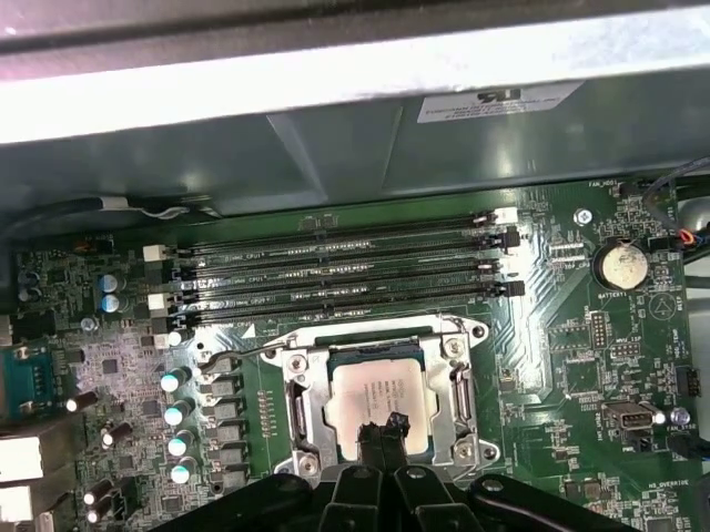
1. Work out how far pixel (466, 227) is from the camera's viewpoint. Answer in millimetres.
197 mm
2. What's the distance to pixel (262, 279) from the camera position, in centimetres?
20.0 cm
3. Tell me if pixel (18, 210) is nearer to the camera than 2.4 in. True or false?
False
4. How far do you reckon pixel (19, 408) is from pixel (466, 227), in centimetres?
21.5 cm
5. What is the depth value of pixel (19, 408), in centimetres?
19.4 cm
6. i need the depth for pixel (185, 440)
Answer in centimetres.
19.7 cm
